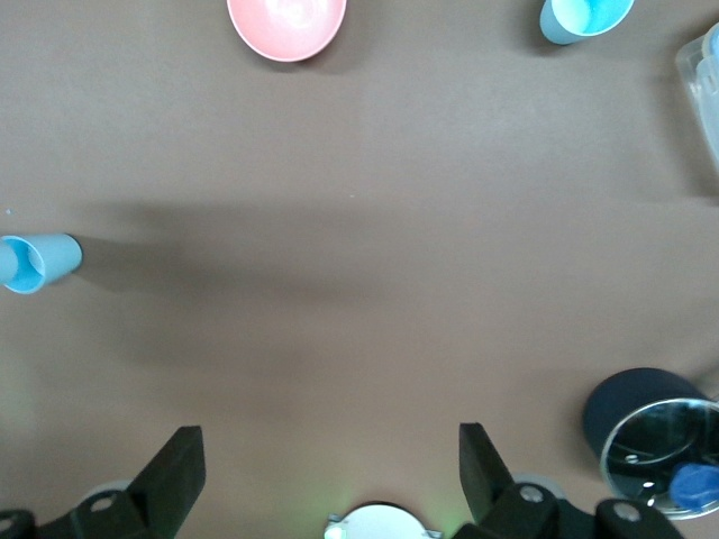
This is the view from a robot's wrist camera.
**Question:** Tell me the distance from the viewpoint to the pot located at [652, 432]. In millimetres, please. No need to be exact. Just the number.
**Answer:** 541

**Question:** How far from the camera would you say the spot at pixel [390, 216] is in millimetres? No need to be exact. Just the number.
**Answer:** 569

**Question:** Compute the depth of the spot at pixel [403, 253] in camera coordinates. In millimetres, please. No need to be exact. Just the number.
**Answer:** 581

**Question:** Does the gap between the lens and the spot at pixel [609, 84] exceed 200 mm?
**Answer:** Yep

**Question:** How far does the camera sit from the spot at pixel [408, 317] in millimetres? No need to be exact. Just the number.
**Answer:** 605

